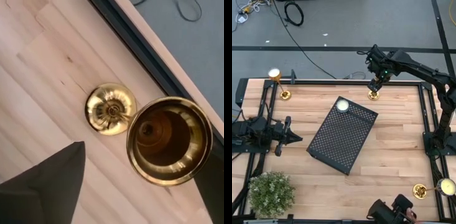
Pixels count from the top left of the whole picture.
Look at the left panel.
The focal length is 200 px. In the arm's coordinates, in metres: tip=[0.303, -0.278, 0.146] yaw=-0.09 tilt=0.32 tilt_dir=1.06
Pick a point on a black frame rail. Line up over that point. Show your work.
Black frame rail: pixel (154, 65)
Spot straight below the gripper: (139, 147)
Gap right in the image ≈ 0.051 m
Gap up in the image ≈ 0.069 m
Image right, in the arm's axes = (cos(yaw), sin(yaw)) = (cos(-0.09), sin(-0.09)) = (0.996, -0.090)
Image up, in the arm's axes = (-sin(yaw), cos(yaw)) = (0.090, 0.996)
Move = gap right × image right + gap up × image up = 0.051 × (0.996, -0.090) + 0.069 × (0.090, 0.996) = (0.057, 0.064) m
Target = tip + move = (0.303, -0.278) + (0.057, 0.064) = (0.360, -0.214) m
Length of the move = √(0.057² + 0.064²) = 0.086 m
Lined up to begin with (within 0.02 m)? 0.086 ≥ 0.02, so no
